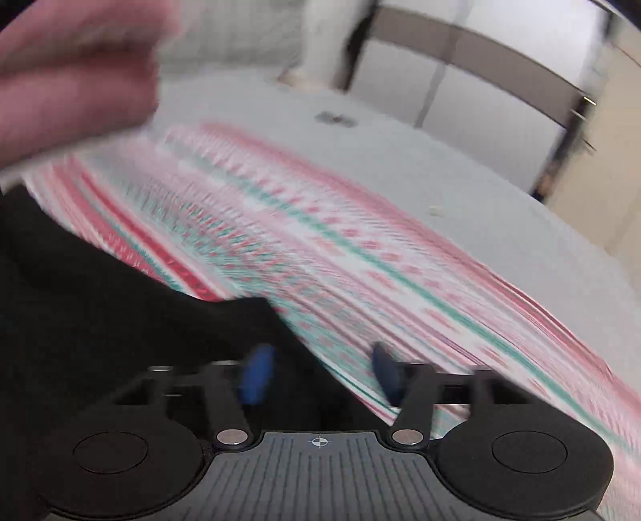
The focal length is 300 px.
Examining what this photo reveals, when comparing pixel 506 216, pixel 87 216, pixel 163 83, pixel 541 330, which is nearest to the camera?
pixel 87 216

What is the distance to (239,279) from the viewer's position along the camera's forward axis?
23.6cm

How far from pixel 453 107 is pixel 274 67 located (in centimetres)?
113.9

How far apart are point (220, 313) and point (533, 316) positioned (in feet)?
1.228

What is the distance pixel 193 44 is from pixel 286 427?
1256 millimetres

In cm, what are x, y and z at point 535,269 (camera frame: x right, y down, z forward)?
(37.8, -1.8, 44.4)

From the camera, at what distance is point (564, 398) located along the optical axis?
0.761 ft

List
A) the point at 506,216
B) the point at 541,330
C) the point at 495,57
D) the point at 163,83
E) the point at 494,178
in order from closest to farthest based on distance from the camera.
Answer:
the point at 541,330 < the point at 506,216 < the point at 163,83 < the point at 494,178 < the point at 495,57

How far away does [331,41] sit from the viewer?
1545 mm

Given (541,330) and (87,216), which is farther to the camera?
(541,330)

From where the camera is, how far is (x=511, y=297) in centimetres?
34.3

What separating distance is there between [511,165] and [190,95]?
5.760 ft

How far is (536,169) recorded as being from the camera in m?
1.409

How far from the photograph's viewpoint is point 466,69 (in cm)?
139.4

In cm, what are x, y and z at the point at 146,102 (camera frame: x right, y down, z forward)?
(-29.4, -29.0, 36.5)

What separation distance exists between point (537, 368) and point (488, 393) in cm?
26.8

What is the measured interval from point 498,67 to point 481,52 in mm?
148

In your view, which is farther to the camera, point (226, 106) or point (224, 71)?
point (224, 71)

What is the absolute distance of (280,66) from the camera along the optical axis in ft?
4.021

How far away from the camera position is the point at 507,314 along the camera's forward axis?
0.309 metres

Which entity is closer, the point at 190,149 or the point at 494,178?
the point at 190,149

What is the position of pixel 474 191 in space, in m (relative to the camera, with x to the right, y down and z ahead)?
(0.373, -0.217, 0.660)

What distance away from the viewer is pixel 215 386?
0.078m
